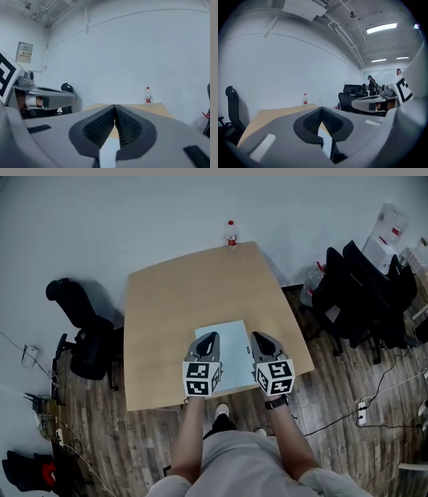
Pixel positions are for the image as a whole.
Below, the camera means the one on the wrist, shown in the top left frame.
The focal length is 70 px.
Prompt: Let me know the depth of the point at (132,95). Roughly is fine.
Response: Somewhere near 97 centimetres.

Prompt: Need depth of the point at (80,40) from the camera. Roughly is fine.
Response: 123 centimetres, roughly.

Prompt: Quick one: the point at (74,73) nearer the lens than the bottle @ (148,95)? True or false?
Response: False

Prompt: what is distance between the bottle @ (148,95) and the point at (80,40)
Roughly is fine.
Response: My estimate is 149 centimetres.

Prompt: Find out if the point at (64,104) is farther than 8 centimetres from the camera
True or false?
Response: True

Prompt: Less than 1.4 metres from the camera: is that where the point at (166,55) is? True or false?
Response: True

